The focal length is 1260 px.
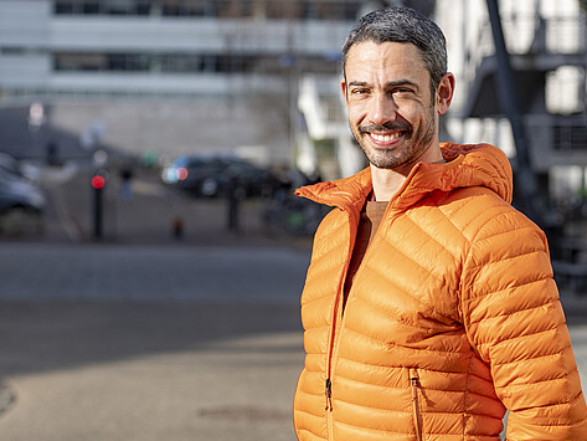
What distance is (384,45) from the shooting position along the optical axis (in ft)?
9.22

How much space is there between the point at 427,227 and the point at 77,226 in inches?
1197

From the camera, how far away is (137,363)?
11.2 metres

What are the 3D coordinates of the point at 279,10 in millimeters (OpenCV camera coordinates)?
(-267, -4095, 24523)

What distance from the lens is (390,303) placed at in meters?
2.82

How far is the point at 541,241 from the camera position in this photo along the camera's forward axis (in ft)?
9.08

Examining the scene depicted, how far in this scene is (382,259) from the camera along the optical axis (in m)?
2.86

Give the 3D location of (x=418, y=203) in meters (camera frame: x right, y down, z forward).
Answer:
(0.29, -0.04, 2.89)

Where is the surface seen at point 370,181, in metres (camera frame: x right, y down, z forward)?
(0.19, -0.10, 3.12)

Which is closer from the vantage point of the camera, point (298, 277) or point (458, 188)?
point (458, 188)

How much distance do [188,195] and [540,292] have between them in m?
45.0

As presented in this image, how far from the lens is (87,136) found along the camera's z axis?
37868mm

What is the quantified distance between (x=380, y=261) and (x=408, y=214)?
0.13 meters

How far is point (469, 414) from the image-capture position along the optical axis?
110 inches

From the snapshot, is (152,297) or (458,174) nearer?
(458,174)

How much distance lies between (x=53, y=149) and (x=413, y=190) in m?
67.8

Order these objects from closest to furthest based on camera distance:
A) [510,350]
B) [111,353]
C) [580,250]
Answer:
[510,350] < [111,353] < [580,250]

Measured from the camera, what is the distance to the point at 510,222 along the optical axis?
2.74 m

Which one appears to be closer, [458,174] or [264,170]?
[458,174]

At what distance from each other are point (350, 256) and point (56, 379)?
7.77 metres

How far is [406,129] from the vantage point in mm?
2857

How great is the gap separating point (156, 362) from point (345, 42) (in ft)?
28.5

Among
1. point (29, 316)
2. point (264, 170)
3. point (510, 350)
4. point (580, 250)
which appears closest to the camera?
point (510, 350)
